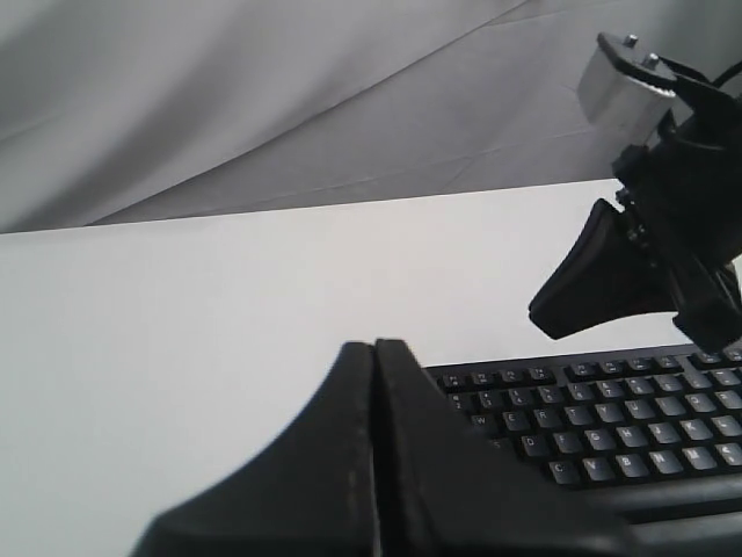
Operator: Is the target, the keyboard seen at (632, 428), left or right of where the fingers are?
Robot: right
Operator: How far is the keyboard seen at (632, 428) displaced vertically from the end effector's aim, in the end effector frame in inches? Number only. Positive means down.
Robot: 5.7
